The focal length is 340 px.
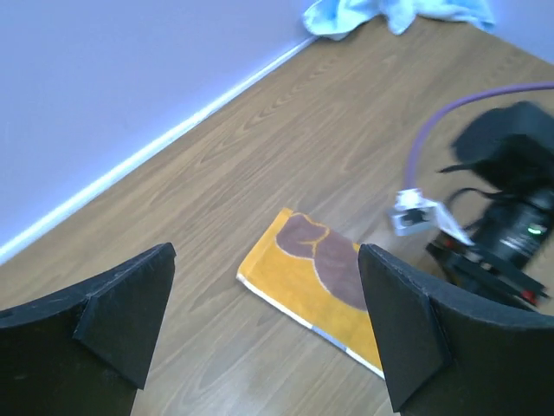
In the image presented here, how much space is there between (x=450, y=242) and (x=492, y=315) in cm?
28.5

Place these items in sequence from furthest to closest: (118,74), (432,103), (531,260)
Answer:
(432,103)
(118,74)
(531,260)

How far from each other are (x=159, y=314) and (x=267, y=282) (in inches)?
12.11

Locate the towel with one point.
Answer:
(286, 277)

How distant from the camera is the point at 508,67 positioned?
0.611m

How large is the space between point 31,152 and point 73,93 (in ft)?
0.289

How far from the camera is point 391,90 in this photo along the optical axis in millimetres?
587

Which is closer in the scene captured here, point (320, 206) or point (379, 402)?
point (379, 402)

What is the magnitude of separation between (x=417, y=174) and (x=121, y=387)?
495 mm

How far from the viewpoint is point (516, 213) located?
0.314 metres

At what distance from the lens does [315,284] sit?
1.428 feet

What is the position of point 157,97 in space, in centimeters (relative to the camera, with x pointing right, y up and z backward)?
(-17.7, 16.6, -48.7)

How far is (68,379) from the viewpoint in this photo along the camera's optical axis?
0.077 metres

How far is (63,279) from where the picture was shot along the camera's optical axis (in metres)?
0.443

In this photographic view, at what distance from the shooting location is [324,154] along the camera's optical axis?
52.8 cm

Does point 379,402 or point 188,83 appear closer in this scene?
point 379,402

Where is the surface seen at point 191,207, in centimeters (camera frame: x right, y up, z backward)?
(-12.7, 0.8, -48.9)

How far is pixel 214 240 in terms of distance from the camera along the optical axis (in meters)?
0.465
